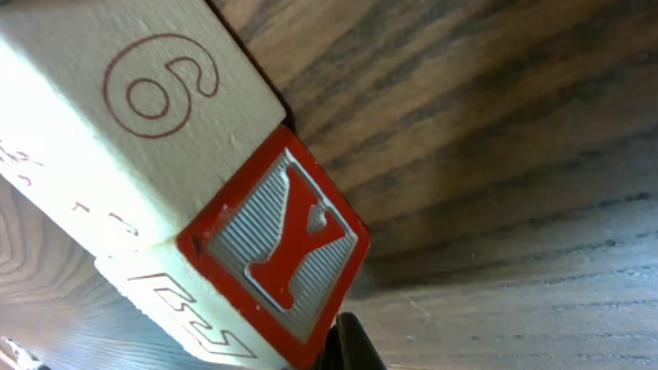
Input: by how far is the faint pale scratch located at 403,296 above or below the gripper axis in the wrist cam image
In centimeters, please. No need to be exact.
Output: up 1 cm
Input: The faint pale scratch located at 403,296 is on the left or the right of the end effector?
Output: right
